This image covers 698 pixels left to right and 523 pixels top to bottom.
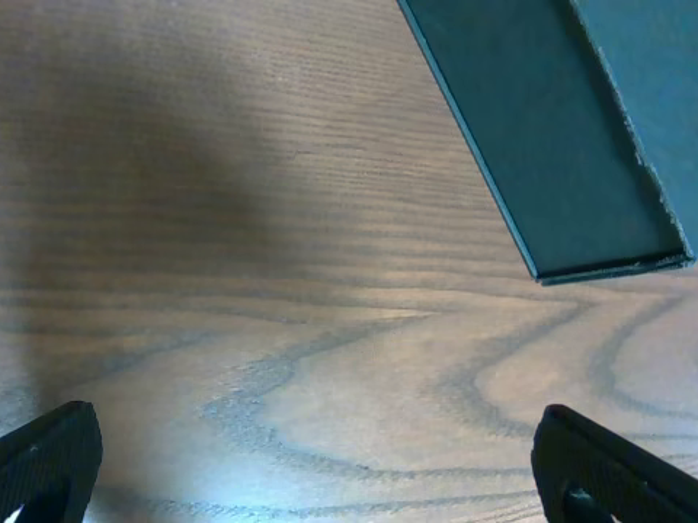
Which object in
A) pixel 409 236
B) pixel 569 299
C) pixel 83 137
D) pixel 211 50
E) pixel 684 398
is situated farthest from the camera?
pixel 684 398

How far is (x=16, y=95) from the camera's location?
176 mm

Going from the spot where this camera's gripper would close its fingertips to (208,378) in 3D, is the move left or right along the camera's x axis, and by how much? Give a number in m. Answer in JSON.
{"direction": "left", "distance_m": 0.050}

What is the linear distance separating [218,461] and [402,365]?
3.67 inches

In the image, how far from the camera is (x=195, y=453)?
0.606 ft

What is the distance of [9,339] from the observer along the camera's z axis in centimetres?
16.3

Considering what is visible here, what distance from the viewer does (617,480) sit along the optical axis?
0.239 ft

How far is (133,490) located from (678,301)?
331 mm

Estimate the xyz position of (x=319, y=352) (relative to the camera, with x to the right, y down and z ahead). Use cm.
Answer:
(-1.4, 4.1, 21.2)

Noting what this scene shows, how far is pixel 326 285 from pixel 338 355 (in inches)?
1.27

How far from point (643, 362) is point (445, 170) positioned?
0.170 meters

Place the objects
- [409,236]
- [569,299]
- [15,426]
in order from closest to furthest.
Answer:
[15,426] < [409,236] < [569,299]

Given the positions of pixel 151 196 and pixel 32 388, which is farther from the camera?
pixel 151 196

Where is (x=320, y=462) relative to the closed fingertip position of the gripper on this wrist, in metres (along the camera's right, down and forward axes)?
(-0.004, 0.054, 0.110)

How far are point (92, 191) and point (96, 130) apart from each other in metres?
0.026

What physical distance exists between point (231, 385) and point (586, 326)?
0.671 feet

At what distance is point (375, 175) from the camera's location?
9.35 inches

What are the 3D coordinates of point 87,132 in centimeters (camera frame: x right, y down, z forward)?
(-10.7, -5.3, 18.5)

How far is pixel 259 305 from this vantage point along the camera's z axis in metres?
0.204

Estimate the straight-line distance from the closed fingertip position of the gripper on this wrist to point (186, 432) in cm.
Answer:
11.1

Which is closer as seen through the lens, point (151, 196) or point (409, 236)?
point (151, 196)

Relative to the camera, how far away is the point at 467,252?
0.832 ft

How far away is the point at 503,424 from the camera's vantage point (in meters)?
0.247

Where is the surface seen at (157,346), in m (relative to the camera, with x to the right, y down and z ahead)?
(-0.077, 0.034, 0.184)

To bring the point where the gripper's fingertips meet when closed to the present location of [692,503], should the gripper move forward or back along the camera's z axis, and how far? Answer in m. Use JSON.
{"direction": "back", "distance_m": 0.033}

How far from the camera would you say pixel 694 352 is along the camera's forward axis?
315 millimetres
